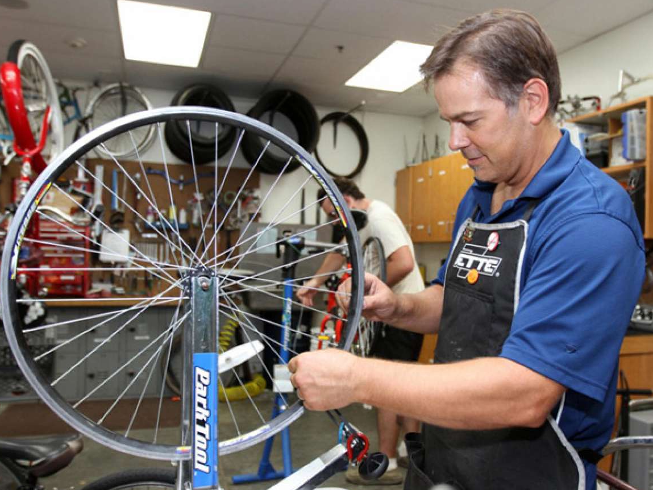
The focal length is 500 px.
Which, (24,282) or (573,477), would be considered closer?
(573,477)

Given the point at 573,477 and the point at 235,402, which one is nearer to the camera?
the point at 573,477

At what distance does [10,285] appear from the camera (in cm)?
79

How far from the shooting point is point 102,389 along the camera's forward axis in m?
4.09

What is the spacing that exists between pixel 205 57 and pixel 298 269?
6.32 ft

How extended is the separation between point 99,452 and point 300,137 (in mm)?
3285

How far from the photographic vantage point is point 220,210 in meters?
4.91

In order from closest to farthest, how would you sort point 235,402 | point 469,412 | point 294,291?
point 469,412
point 294,291
point 235,402

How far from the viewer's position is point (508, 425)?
0.73 metres

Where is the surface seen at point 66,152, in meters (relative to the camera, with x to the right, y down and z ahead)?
(-0.42, -0.15, 0.81)

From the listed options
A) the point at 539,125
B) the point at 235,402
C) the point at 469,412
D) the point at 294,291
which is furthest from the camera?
the point at 235,402

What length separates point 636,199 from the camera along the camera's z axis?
8.93 ft

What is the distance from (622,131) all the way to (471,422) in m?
2.78

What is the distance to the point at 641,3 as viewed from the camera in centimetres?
304

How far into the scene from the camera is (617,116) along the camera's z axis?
2973 millimetres

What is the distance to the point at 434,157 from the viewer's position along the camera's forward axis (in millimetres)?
5406

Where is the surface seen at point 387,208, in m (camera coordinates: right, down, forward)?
(0.35, -0.21, 2.89)

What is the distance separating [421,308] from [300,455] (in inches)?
85.8

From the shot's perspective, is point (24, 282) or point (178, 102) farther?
point (178, 102)

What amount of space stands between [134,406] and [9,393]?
0.96 metres

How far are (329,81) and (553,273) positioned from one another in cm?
428

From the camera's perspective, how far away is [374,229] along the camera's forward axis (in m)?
2.78

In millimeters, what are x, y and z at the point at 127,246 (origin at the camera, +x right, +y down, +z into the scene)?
(-1787, 18, 4522)
